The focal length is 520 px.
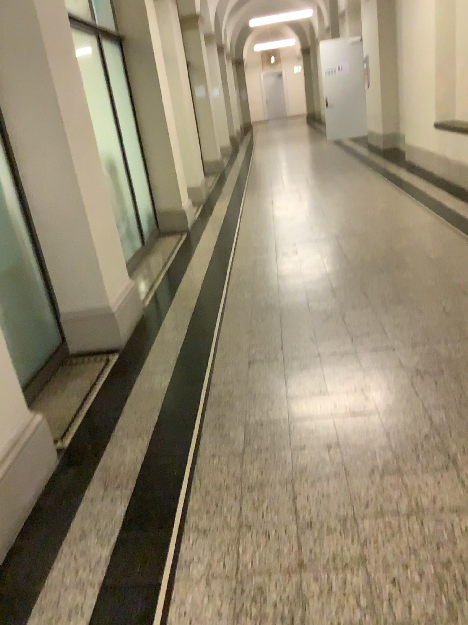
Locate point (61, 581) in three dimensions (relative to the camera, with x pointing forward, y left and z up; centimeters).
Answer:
(173, 58, -92)

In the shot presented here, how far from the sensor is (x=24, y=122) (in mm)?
2926

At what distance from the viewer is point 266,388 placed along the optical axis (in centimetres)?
274

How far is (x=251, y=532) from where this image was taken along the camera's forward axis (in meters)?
1.82

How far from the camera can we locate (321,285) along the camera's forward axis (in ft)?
13.5

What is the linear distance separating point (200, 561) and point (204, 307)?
7.99 feet

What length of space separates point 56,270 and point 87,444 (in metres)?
1.24

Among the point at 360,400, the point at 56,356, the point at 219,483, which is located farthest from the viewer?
the point at 56,356

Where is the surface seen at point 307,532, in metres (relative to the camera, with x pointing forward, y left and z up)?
(1.78, -0.26, -0.78)

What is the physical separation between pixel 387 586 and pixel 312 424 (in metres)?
0.89

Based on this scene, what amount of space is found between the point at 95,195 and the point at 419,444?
2.43 m

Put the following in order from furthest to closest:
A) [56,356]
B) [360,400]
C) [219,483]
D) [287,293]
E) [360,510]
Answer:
[287,293] → [56,356] → [360,400] → [219,483] → [360,510]

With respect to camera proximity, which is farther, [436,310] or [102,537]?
[436,310]

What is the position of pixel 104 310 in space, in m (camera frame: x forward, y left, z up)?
(3.33, 0.82, -0.03)

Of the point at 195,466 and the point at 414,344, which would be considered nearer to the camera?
the point at 195,466

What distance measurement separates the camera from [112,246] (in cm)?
354

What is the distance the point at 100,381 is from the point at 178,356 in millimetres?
496

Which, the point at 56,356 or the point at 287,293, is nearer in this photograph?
the point at 56,356

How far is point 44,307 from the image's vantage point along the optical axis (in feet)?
10.5

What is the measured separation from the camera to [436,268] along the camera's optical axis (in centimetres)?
410

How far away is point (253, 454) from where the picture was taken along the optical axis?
2.24 m

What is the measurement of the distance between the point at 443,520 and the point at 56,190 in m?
2.61

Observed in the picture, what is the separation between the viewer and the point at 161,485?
2.12 m
